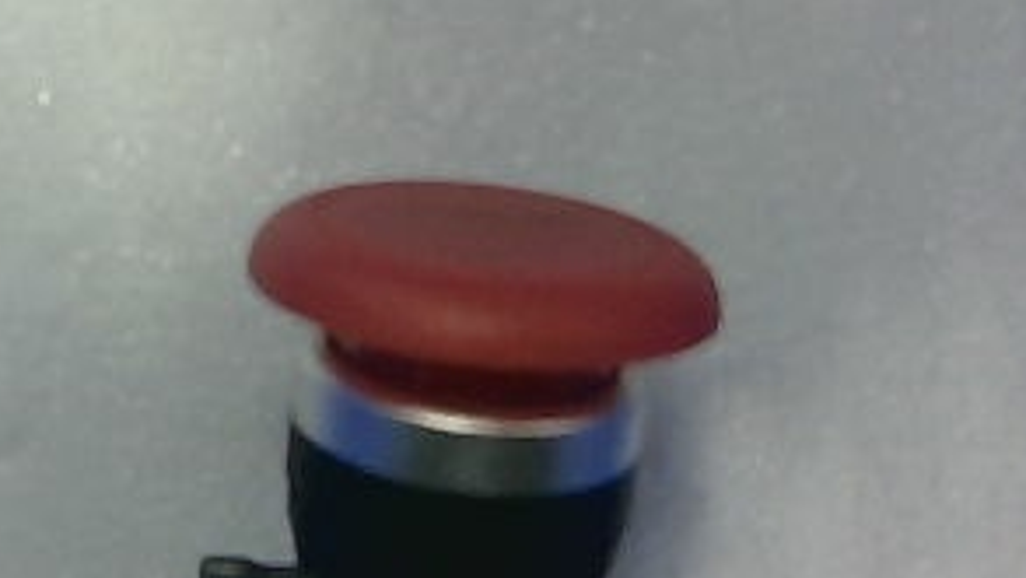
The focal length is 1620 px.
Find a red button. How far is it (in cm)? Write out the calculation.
Position in the image: (432, 281)
Opposite edges: (249, 262), (714, 323)
Size in pixels = √((714 - 249)² + (323 - 262)²) = 469 px
True size ≈ 3.8 cm
Distance from the camera = focal length · true size / size in pixels = 1620 · 3.8 / 469 = 13.1 cm
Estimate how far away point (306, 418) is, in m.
0.13
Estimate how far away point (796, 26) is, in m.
0.16
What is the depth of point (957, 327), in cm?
16.8
